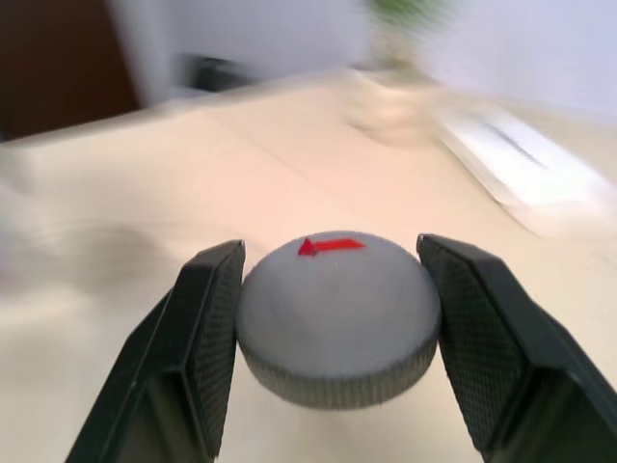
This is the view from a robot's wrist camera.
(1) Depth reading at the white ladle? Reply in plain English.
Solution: I don't see the white ladle anywhere in the frame.
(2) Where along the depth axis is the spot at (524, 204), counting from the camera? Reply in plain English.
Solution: Somewhere near 348mm.
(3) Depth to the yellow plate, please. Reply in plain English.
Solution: There isn't a yellow plate in this view.
